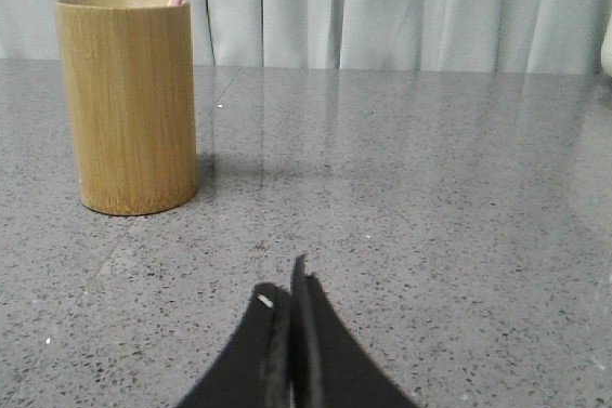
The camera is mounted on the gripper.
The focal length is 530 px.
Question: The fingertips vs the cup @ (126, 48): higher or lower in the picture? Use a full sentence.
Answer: In the picture, the fingertips appear lower than the cup @ (126, 48).

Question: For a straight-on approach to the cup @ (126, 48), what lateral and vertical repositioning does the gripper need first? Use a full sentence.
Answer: Depth aside, aligning with the cup needs a move of 9.1 centimeters to the left and 3.2 centimeters up.

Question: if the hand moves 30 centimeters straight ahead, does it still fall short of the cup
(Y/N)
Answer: N

